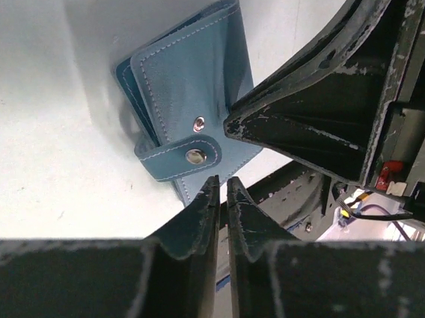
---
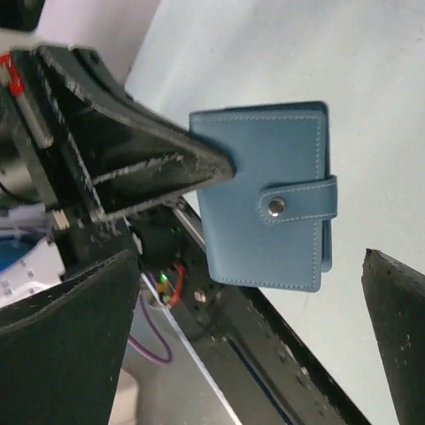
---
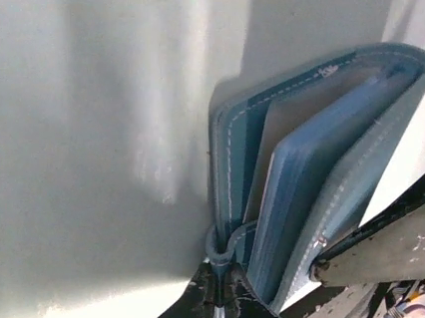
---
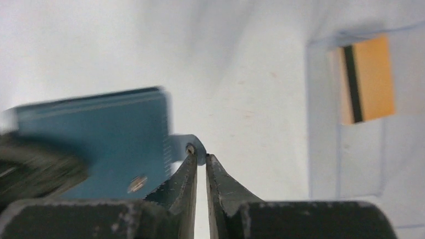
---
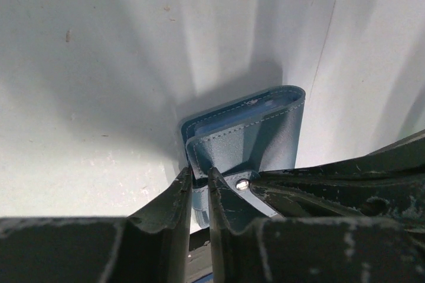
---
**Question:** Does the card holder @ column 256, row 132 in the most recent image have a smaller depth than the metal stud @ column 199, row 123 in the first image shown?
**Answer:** yep

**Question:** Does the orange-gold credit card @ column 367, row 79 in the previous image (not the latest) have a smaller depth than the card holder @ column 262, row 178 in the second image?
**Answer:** nope

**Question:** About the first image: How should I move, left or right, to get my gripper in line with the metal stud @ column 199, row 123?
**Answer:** left

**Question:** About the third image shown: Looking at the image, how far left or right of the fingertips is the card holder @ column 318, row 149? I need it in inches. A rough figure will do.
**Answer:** right: 1 inch

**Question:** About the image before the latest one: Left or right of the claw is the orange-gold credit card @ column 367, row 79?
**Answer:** right

